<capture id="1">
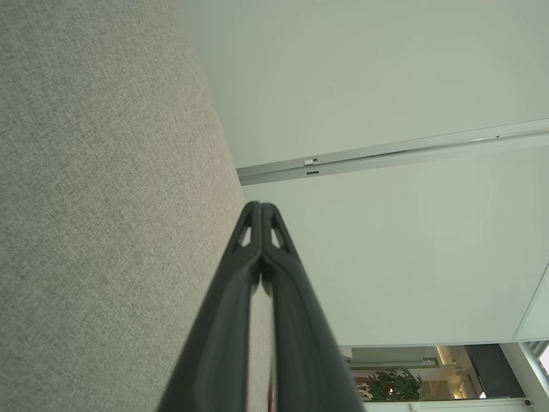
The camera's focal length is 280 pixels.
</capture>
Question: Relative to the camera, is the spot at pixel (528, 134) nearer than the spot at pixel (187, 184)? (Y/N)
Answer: N.

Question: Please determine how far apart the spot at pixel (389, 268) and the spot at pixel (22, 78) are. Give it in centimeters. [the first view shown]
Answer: About 101 cm.

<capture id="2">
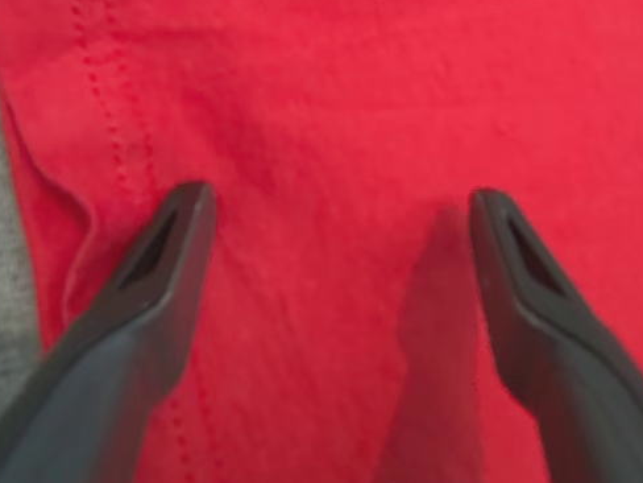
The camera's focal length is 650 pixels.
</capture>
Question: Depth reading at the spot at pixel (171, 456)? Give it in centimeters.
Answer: About 9 cm.

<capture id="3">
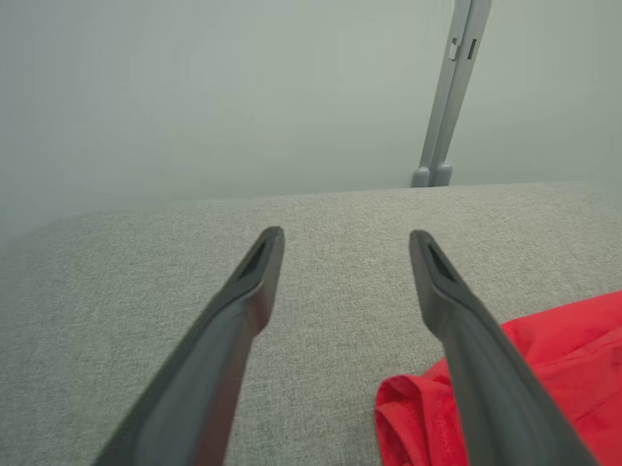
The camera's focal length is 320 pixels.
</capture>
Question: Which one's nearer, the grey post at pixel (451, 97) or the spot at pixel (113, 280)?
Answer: The spot at pixel (113, 280).

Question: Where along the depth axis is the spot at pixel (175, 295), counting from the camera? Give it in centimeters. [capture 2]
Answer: About 8 cm.

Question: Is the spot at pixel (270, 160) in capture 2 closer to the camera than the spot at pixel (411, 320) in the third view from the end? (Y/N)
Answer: Y.

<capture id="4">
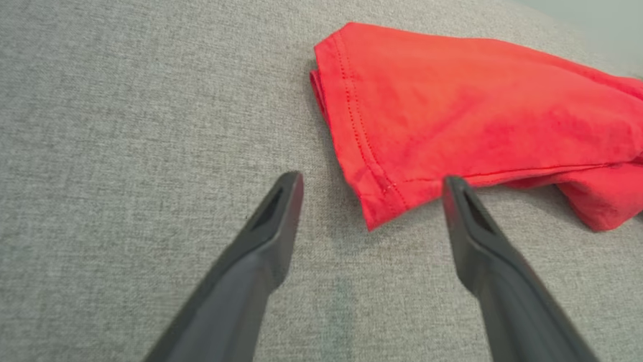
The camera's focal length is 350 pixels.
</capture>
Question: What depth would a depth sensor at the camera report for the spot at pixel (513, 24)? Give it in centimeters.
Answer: About 32 cm.

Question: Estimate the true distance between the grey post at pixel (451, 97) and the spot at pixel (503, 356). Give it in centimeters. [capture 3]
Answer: About 60 cm.

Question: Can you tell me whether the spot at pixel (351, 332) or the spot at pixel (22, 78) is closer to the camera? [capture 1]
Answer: The spot at pixel (22, 78).

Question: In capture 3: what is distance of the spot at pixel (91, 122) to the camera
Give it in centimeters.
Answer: About 49 cm.

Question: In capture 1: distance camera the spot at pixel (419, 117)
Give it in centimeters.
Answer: About 67 cm.

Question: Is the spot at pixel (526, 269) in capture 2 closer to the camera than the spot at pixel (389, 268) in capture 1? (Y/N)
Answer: Y.

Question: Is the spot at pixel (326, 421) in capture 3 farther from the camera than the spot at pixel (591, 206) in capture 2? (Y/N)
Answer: Y.

